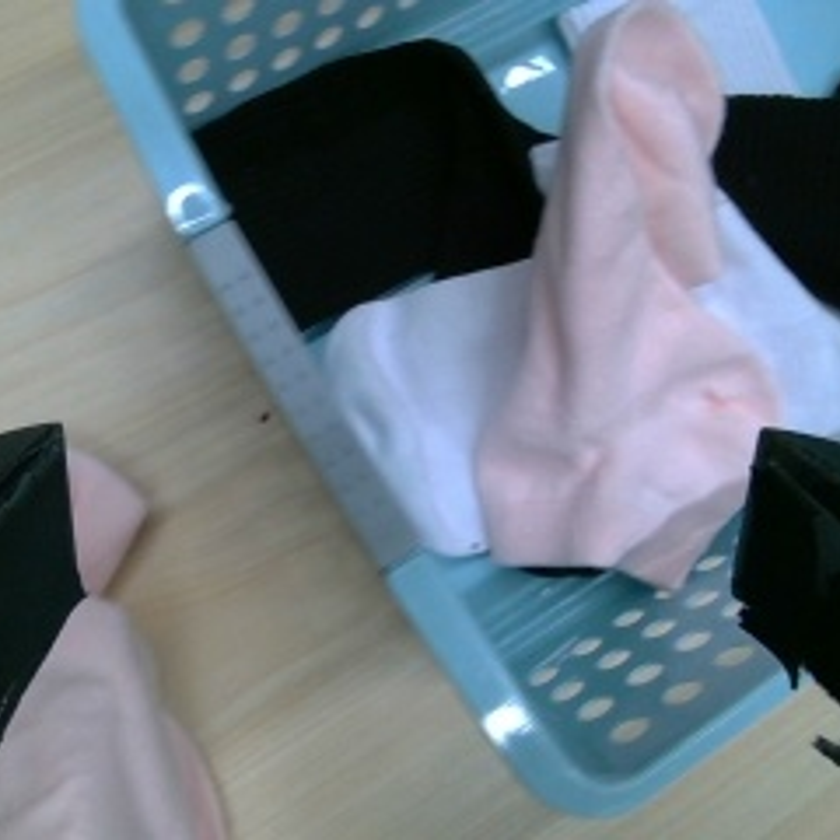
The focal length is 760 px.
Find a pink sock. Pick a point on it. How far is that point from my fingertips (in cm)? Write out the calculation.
Where the fingertips would meet: pixel (400, 470), depth ≈ 11.4 cm
Pink sock: pixel (638, 411), depth ≈ 21.3 cm
Forward = object depth - fingertip depth = 21.3 - 11.4 = 9.9 cm
Right of the fingertips ≈ 7.5 cm
Down from the fingertips ≈ -1.0 cm
Distance = sqrt(forward^2 + right^2 + down^2) = sqrt(9.9^2 + 7.5^2 + (-1.0)^2) = 12.5 cm
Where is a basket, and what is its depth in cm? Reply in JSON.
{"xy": [610, 673], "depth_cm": 19.5}
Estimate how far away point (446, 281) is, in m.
0.231
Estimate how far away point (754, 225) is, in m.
0.225
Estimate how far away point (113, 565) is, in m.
0.229
